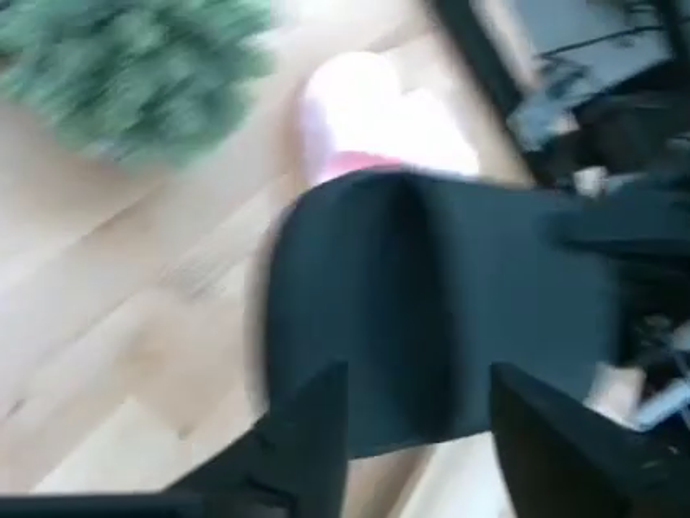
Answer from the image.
how far to strafe and how far to raise or lower to aim at the plant
13.2 centimeters left, 7.4 centimeters up

Forward distance along the approach axis, fingertips to the plant?
about 18.5 centimeters

